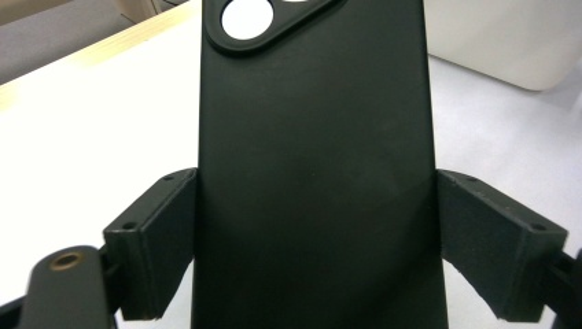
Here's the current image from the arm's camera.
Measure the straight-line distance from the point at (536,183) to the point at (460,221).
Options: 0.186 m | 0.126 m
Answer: 0.186 m
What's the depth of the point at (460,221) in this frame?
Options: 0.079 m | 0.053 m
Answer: 0.079 m
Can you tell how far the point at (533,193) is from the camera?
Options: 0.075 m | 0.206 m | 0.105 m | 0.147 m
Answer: 0.206 m
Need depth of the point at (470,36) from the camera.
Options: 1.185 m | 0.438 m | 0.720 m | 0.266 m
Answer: 0.266 m
